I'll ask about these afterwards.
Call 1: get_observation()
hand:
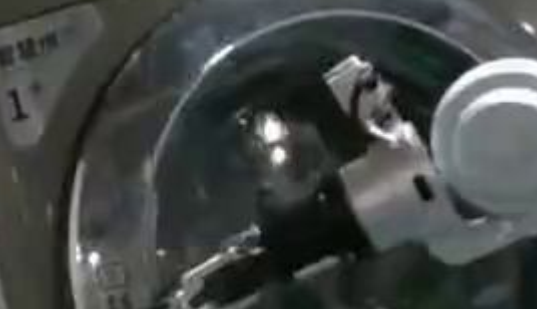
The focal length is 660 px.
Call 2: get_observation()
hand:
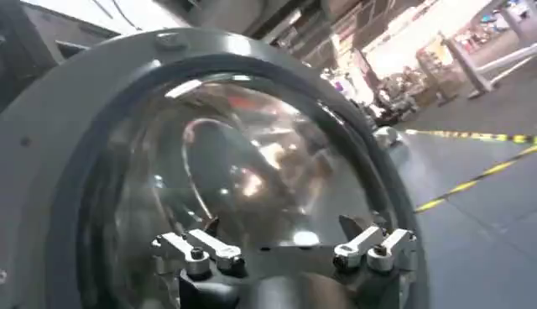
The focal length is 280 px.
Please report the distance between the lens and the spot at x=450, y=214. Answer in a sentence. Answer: The range from the camera to the spot at x=450, y=214 is 131.1 centimetres.
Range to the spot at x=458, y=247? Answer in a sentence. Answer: From the lens, the spot at x=458, y=247 is about 104.7 centimetres away.
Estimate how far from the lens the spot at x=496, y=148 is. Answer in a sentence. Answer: Along the camera's viewing axis, the spot at x=496, y=148 is 165.9 centimetres out.
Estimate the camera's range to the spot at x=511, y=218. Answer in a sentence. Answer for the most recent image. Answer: The estimated depth of the spot at x=511, y=218 from the camera is 100.2 centimetres.
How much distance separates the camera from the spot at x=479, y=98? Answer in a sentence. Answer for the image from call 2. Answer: The spot at x=479, y=98 sits 329.1 centimetres from the camera.
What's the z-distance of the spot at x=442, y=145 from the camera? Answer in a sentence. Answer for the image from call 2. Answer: In camera coordinates, the spot at x=442, y=145 has a depth of 249.5 centimetres.
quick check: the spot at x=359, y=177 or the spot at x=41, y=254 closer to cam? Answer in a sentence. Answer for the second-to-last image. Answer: The nearer to the camera, of the spot at x=359, y=177 and the spot at x=41, y=254, is the spot at x=359, y=177.
